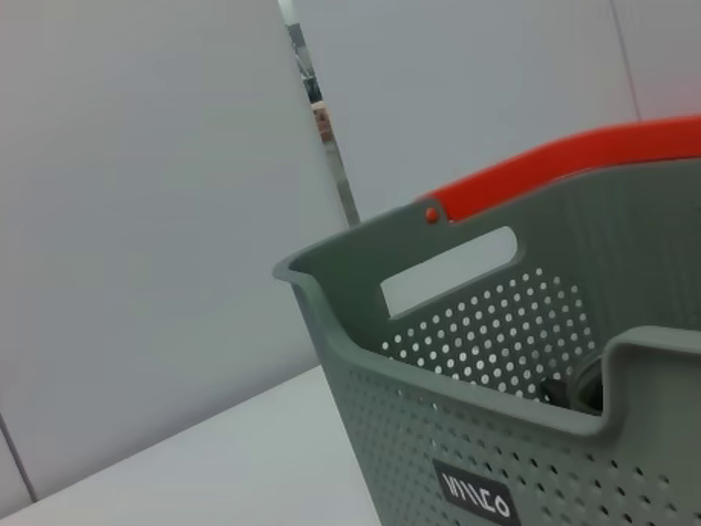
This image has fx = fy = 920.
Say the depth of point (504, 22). That's 69.5 centimetres.
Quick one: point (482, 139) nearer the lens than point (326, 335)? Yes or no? No
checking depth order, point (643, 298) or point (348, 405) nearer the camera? Point (348, 405) is closer.
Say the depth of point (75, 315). Point (75, 315) sits about 87.7 centimetres away.
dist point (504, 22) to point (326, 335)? Roughly 33.6 centimetres in a straight line.
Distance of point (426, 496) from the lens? Roughly 45.4 centimetres from the viewpoint.
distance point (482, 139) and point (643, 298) Best guess: 20.7 centimetres.
